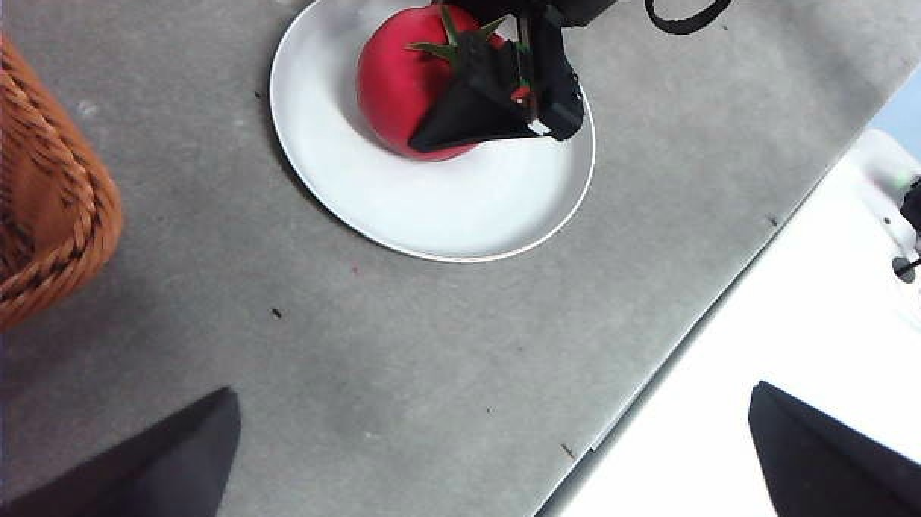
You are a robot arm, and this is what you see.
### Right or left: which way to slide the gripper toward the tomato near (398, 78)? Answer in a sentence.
The tomato near (398, 78) is positioned to the gripper's left.

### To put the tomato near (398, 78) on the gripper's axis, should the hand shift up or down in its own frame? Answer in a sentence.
For pointing at the tomato near (398, 78), the required vertical shift in gripper coordinates is up.

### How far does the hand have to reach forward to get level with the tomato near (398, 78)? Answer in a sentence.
Along the tool axis, the tomato near (398, 78) sits beyond the tool tip by 23.5cm.

